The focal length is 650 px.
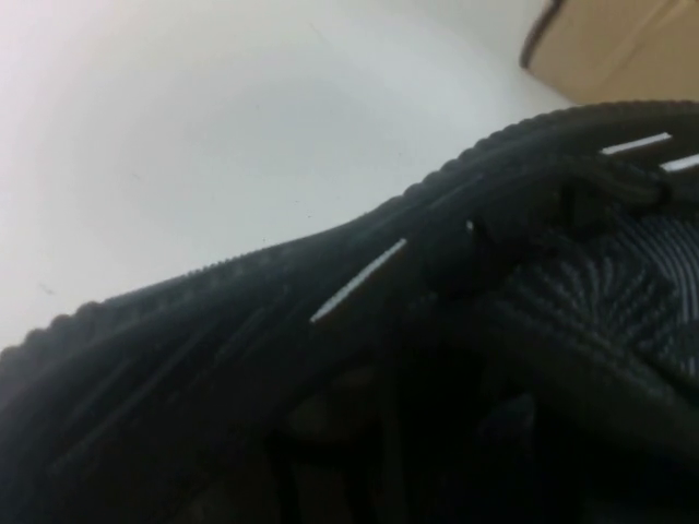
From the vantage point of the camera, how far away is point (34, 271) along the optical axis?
372 mm

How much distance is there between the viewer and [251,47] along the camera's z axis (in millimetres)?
372

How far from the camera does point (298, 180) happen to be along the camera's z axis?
0.362 meters

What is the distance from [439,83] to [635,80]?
0.329 feet

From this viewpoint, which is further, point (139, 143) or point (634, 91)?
point (139, 143)

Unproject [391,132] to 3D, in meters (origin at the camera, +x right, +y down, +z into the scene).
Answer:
(0.028, -0.075, 0.360)

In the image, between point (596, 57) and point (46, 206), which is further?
point (46, 206)

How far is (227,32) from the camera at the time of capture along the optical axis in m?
0.375

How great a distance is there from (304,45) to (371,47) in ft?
0.124

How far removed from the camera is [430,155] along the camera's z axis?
14.03 inches

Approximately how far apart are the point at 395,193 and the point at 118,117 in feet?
0.541

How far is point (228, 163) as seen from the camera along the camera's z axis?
36.8 centimetres

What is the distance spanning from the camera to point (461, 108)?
0.357m

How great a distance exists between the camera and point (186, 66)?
1.233 feet

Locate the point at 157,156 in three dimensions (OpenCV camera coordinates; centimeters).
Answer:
(-10.3, -6.4, 37.2)

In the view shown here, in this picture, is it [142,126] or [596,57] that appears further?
[142,126]

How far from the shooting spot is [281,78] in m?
0.368

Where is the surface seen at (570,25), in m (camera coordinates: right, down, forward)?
(0.101, -0.107, 0.290)

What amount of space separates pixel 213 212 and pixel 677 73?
0.234 m

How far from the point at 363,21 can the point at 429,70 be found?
0.047 metres

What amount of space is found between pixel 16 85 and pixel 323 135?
185mm
